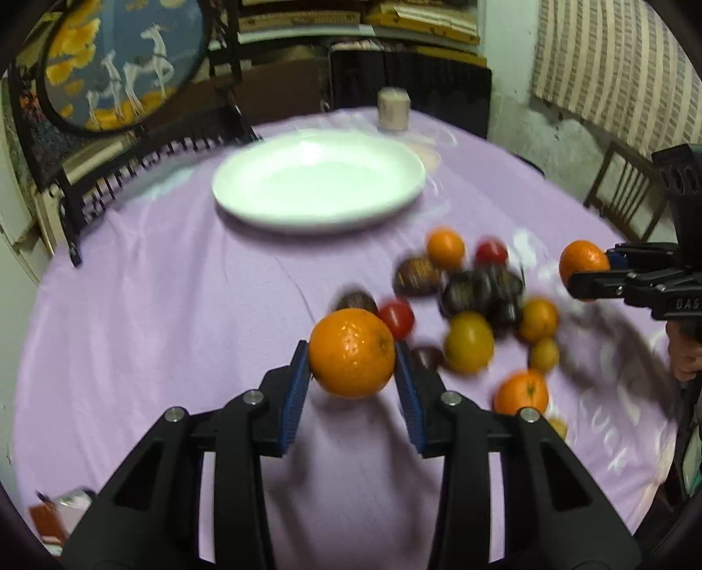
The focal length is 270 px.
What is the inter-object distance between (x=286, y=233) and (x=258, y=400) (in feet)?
0.665

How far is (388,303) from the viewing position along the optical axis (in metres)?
0.174

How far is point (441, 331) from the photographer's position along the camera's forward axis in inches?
7.44

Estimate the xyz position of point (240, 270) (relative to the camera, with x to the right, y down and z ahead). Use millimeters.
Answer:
(-98, -7, 225)

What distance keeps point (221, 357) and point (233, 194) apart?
0.646 feet

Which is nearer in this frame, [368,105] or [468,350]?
[468,350]

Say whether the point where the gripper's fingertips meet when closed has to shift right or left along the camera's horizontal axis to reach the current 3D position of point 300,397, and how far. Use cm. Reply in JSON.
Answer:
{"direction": "left", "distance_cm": 1.8}

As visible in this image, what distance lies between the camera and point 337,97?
0.956 meters

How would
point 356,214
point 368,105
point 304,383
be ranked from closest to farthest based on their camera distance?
point 304,383 < point 356,214 < point 368,105

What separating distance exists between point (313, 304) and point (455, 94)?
146.6 cm

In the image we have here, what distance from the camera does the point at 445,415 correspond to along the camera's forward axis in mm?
74

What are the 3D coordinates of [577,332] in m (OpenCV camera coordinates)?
(0.209, 0.050, 0.179)

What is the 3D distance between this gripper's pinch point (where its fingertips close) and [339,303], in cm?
4.2

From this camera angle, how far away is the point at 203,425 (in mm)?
66

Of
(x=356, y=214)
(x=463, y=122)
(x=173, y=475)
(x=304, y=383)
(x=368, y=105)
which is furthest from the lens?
(x=463, y=122)

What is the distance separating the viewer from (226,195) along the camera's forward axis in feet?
0.877

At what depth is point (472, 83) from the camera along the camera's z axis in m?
1.080

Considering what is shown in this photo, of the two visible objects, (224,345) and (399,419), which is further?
(224,345)

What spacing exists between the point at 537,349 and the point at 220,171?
377mm

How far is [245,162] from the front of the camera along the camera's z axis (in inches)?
13.05

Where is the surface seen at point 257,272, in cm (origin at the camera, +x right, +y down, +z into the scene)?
(-8.1, -0.5, 22.4)

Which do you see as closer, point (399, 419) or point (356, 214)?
point (399, 419)

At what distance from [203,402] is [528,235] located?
353 mm

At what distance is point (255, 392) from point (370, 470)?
0.313ft

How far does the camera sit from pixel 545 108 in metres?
0.962

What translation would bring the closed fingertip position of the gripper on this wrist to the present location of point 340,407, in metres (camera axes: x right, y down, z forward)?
(-0.006, 0.044, 0.020)

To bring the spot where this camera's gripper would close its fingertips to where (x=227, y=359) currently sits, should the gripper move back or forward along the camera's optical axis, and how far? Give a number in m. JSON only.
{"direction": "forward", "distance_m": 0.038}
